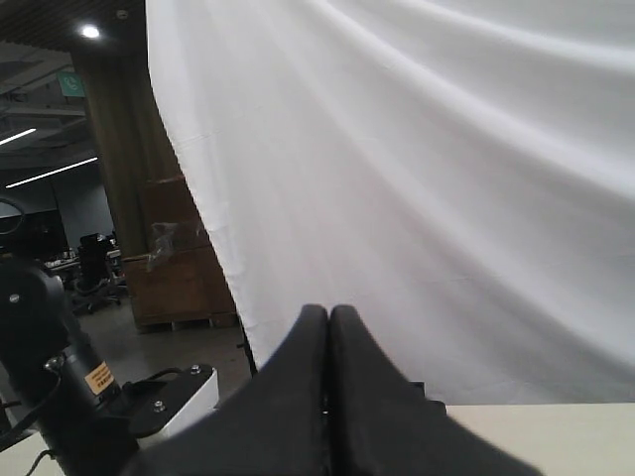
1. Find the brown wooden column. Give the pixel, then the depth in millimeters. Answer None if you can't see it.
(120, 178), 3752 millimetres
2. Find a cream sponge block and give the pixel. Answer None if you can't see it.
None
